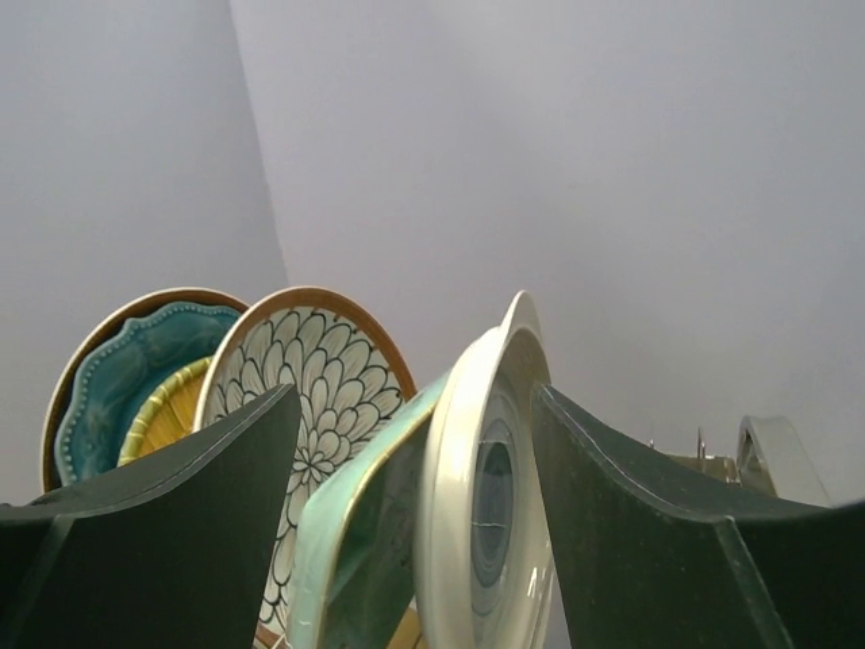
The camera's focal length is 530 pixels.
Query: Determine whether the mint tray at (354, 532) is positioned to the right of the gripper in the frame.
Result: no
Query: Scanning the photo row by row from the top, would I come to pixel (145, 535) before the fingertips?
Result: no
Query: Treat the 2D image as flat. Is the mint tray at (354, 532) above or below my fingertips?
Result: below
